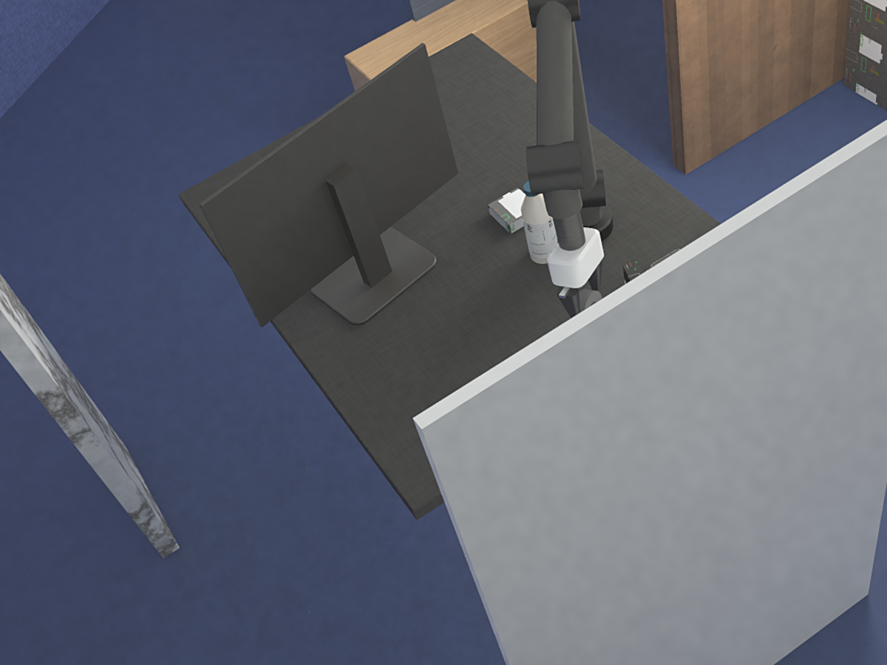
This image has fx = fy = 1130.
depth reading for the monitor near (340, 200) ... 2.03 m
closer: the bottle near (537, 226) or the surface at (585, 66) ... The bottle near (537, 226)
distance the box near (508, 210) to the bottle near (537, 226) ... 0.17 m
the box near (508, 210) z distance from camera ... 2.24 m
the surface at (449, 123) depth (from camera) ... 2.50 m
